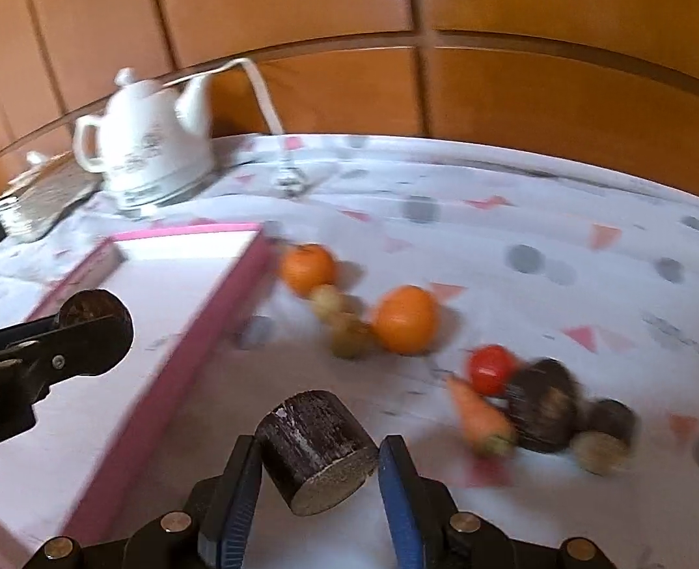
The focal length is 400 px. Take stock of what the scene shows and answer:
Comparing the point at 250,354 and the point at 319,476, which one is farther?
the point at 250,354

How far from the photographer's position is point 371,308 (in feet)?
0.880

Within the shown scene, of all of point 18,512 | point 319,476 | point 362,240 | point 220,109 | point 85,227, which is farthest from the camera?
point 220,109

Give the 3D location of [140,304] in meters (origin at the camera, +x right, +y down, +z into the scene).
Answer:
(-0.171, 0.012, 0.298)

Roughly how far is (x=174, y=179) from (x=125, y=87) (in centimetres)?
15.0

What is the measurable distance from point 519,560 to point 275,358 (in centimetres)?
19.2

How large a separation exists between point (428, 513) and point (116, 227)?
1.676 ft

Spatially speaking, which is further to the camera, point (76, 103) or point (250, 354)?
point (76, 103)

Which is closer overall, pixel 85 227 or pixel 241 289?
pixel 241 289

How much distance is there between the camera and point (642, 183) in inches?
13.74

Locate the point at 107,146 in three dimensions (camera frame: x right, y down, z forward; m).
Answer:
(-0.298, -0.186, 0.420)

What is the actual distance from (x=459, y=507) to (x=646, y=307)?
8.59 inches

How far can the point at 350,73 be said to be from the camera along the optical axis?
45.0 cm

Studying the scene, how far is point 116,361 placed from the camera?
5.43 inches

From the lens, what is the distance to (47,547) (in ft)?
0.167

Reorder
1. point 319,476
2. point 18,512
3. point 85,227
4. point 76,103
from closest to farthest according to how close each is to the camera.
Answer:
point 319,476 → point 18,512 → point 85,227 → point 76,103

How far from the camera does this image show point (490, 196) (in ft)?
1.235

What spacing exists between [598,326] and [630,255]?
0.311 feet

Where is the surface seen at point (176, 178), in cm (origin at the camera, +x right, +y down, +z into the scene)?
(-21.3, -13.9, 46.1)

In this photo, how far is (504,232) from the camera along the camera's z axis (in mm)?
322

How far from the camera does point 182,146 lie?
449 millimetres

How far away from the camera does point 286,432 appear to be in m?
0.112

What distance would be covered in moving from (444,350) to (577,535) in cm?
13.2
